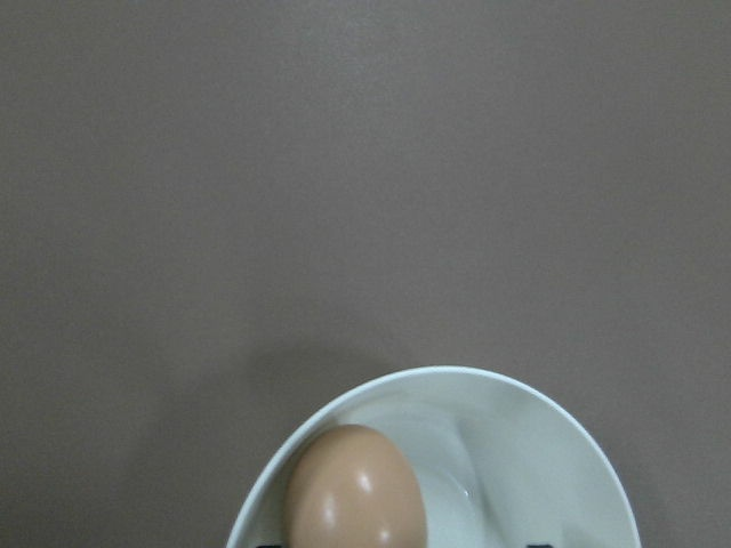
Give me the range from the camera to the spot at pixel (600, 466). A rough figure will do. Write numbers in words.
Answer:
Sixteen centimetres.
need distance the spot at pixel (600, 466) to the spot at pixel (468, 125)
A rough figure will do. Write numbers in words.
Answer:
Fourteen centimetres.
Could you tell me how far apart the spot at pixel (103, 215) and the spot at pixel (318, 387) really are? A rough figure will do. Write numbers in words.
Answer:
Nine centimetres.
Could you estimate how much farther the spot at pixel (468, 125) is from the camera than the spot at pixel (318, 387)? A rough figure will do. Write numbers in words.
Answer:
Three centimetres.
Seen from the camera, which is farther off, the spot at pixel (449, 82) or the spot at pixel (327, 348)?
Answer:
The spot at pixel (449, 82).
